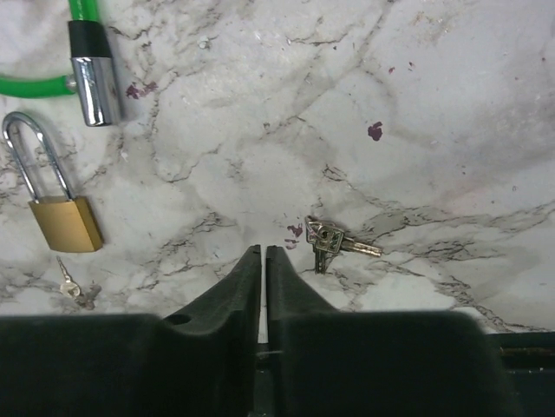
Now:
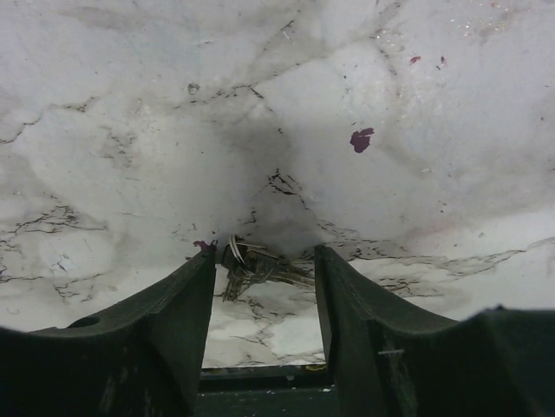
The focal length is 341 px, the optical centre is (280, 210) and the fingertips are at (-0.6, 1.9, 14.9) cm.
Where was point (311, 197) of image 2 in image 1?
[355, 180]
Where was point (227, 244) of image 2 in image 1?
[306, 226]
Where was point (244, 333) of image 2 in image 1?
[340, 304]
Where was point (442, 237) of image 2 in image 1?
[476, 196]
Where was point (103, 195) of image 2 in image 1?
[232, 202]
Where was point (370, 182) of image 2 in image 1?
[394, 161]
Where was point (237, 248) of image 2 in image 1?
[315, 228]
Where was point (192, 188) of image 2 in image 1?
[279, 187]
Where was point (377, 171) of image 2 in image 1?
[395, 151]
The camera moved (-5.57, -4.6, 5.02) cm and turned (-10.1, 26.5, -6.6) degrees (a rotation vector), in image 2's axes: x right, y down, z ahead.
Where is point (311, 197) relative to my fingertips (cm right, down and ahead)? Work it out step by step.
In image 1: (355, 180)
Lens distortion: small
With the camera's turn undone = (355, 180) rotated by (10.1, -26.5, 6.6) degrees = (201, 116)
Parallax in x = 201 − 311 = -110 px
Pixels from centre = 201 − 280 = -79 px
Depth = (focal length × move right − pixels from centre × move ahead) / parallax = (341 × (-5.57) − (-79) × 5.02) / (-110) = (-1899.37 − (-396.58)) / (-110) = -1502.79 / (-110) = 13.7 cm
Right of the camera = (x − centre x) × depth / focal length = (311 − 280) × 13.7 / 341 = 1.2 cm
Down from the camera = (y − centre y) × depth / focal length = (197 − 210) × 13.7 / 341 = -0.5 cm
Offset = (right, down, depth) − fingertips = (1.2, -0.5, 13.7) − (-0.6, 1.9, 14.9) = (1.8, -2.4, -1.2) cm
If I closed now, would that point be between the fingertips? no
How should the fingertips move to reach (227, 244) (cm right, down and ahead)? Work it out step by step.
In image 1: (306, 226)
Lens distortion: small
With the camera's turn undone = (306, 226) rotated by (10.1, -26.5, 6.6) degrees = (142, 157)
Parallax in y = 157 − 244 = -87 px
Pixels from centre = 157 − 210 = -53 px
Depth = (focal length × move down − pixels from centre × move ahead) / parallax = (341 × (-4.6) − (-53) × 5.02) / (-87) = (-1568.6 − (-266.06)) / (-87) = -1302.54 / (-87) = 15.0 cm
Right of the camera = (x − centre x) × depth / focal length = (227 − 280) × 15.0 / 341 = -2.3 cm
Down from the camera = (y − centre y) × depth / focal length = (244 − 210) × 15.0 / 341 = 1.5 cm
Offset = (right, down, depth) − fingertips = (-2.3, 1.5, 15.0) − (-0.6, 1.9, 14.9) = (-1.7, -0.4, 0.1) cm
If I closed now, would that point be between the fingertips? yes
